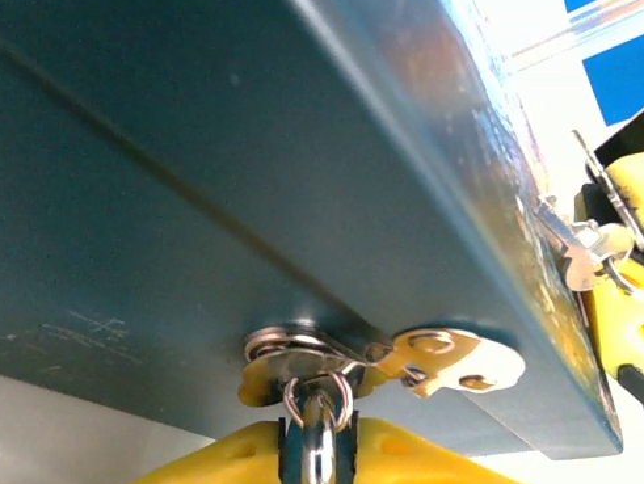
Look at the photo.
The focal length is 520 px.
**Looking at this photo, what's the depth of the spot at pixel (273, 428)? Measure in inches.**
3.4 inches

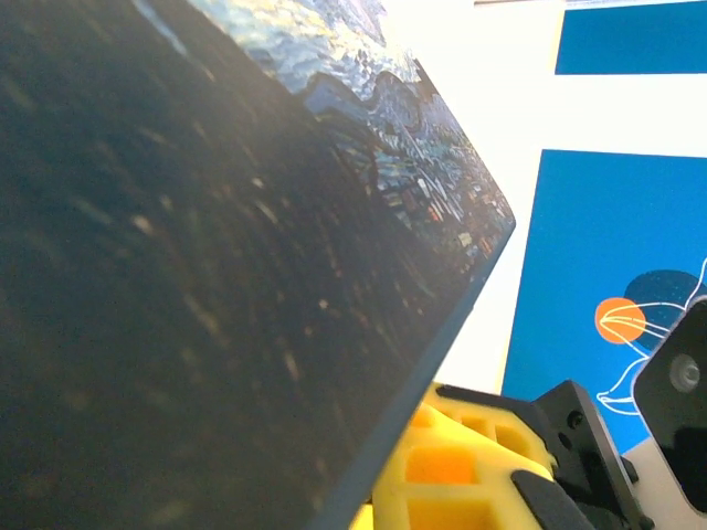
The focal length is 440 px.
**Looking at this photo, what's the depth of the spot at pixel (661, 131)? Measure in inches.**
22.9 inches

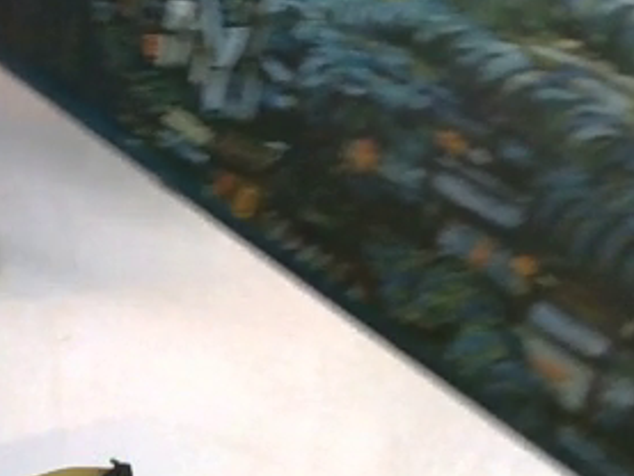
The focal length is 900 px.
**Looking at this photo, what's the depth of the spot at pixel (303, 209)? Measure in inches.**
3.3 inches

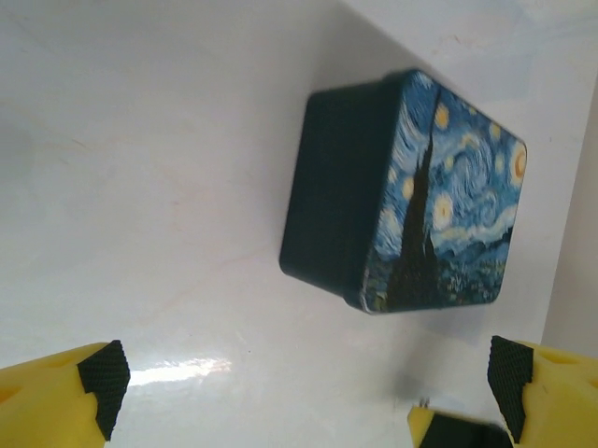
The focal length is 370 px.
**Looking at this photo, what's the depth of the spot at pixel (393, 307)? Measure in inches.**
7.9 inches

